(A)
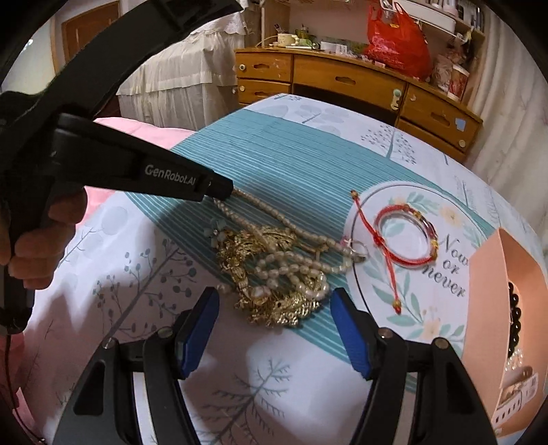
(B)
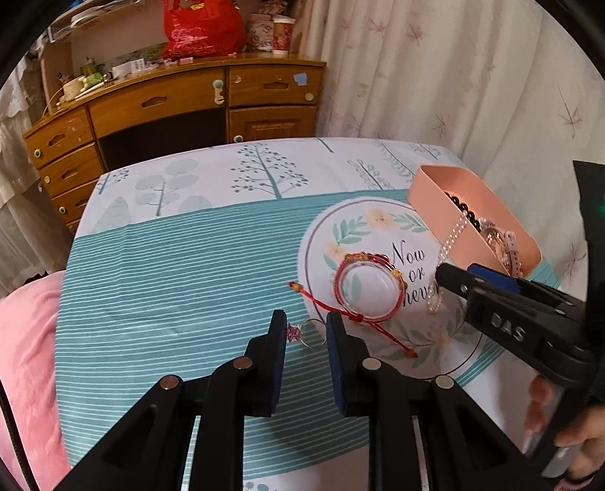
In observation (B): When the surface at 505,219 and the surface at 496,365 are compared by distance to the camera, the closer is the surface at 496,365.
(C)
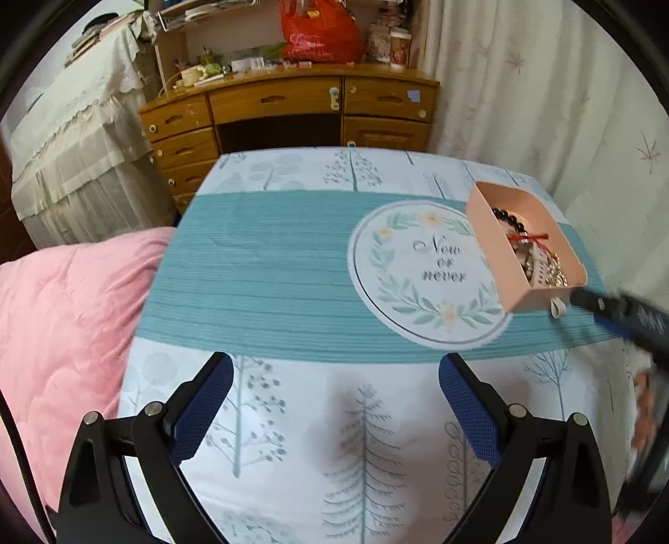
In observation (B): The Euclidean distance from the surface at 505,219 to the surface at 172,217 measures 0.41 m.
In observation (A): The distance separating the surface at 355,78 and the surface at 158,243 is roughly 0.89 m.
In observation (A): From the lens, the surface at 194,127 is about 1.17 m away.
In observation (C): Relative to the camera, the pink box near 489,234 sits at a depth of 0.26 m.
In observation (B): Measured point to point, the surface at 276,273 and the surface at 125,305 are 0.13 m apart.
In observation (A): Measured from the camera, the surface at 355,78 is 0.62 m away.
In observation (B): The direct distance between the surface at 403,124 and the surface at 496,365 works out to 0.62 m.
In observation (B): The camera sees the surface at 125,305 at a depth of 0.15 m.
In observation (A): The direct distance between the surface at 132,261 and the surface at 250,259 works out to 0.10 m.
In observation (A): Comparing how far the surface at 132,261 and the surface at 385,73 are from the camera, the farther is the surface at 385,73.
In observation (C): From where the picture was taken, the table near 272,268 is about 0.26 m away.
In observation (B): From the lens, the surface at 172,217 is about 0.21 m away.
